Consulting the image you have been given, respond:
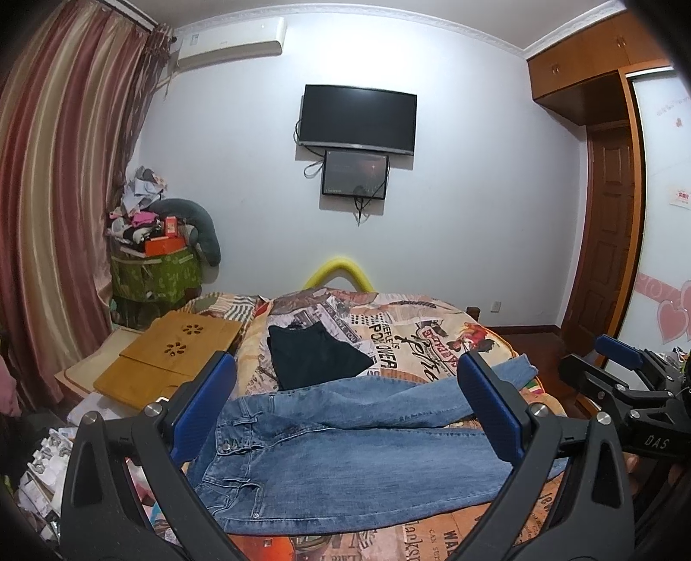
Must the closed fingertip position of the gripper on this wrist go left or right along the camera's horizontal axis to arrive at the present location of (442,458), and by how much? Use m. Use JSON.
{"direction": "right", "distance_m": 0.144}

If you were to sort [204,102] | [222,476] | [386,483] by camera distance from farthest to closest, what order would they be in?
[204,102] > [222,476] > [386,483]

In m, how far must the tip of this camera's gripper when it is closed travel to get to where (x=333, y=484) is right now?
0.255

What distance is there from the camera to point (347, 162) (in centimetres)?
150.0

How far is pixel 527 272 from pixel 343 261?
5.011ft

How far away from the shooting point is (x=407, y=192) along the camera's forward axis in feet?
5.359

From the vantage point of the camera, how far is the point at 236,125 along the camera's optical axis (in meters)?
1.455

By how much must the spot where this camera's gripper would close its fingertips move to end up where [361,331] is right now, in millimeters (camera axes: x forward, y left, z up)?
(746, -50, -140)

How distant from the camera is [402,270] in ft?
5.858

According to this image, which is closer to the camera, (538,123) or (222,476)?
(222,476)

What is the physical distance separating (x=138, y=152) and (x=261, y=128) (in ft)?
3.518

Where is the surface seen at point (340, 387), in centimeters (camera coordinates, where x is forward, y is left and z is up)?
(50.8, 1.2, -22.0)

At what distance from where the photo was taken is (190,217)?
142.6 cm

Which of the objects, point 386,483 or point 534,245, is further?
point 534,245

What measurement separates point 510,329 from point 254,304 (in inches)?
79.64

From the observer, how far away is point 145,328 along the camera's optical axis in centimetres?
142.0

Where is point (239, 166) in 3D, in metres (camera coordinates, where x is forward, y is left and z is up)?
(1.539, 0.710, 0.743)

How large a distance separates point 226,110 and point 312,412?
1.868 meters

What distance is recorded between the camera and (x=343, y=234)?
170.0 centimetres

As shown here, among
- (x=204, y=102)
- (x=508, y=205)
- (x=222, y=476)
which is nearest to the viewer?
(x=222, y=476)

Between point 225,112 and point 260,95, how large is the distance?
0.886ft

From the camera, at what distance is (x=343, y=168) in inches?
59.44

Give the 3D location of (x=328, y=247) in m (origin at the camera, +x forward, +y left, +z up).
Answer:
(1.721, 0.122, 0.205)

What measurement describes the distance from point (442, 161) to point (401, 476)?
1.766 metres

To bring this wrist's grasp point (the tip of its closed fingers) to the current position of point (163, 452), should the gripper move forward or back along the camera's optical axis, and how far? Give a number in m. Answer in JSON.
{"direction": "back", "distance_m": 0.084}

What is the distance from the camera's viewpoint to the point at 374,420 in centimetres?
39.8

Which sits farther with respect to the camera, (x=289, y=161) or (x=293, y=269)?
(x=293, y=269)
